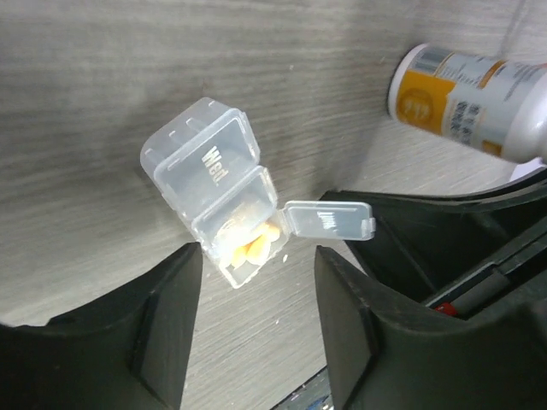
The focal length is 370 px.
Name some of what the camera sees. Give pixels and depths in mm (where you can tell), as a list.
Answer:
- bottle (491, 107): 189 mm
- clear strip container (213, 175)

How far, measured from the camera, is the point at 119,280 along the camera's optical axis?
0.155 m

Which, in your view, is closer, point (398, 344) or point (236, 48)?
point (398, 344)

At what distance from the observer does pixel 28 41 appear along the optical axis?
3.81 inches

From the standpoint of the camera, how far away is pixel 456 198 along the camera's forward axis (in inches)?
7.85

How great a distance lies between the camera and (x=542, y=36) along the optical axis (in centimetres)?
38.4

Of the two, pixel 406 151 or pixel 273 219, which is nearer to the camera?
pixel 273 219

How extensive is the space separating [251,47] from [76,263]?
0.356 feet

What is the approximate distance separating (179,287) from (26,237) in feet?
0.195

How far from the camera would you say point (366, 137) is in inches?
9.44

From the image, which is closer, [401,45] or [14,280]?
[14,280]

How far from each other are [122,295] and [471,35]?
299mm

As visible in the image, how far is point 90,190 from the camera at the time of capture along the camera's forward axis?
12.8cm

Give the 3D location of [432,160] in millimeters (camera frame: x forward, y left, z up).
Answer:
(334, -142, 40)

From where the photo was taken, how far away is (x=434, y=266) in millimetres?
190

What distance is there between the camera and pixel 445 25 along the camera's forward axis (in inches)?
9.55

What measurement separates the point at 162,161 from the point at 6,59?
0.160 ft

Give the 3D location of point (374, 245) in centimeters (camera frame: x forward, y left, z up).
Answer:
(20.4, -5.5, -2.2)
